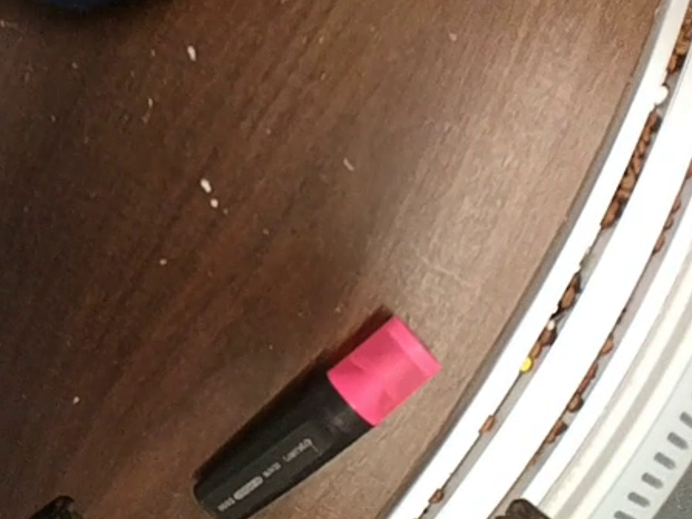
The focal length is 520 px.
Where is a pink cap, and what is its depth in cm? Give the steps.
Pixel: (383, 371)
Opposite edges: (348, 402), (418, 341)
Size in the image = sqrt((418 - 348)**2 + (402 - 341)**2) = 93 px
Real size ~ 3.2 cm
Depth = focal length * real size / size in the image = 520 * 3.2 / 93 = 17.9 cm
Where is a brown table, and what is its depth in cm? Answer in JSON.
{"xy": [88, 267], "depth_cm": 19.1}
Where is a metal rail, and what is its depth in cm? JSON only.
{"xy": [658, 281], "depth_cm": 18.1}
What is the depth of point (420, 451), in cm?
19.4
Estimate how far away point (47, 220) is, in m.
0.19
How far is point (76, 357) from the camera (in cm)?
19.5
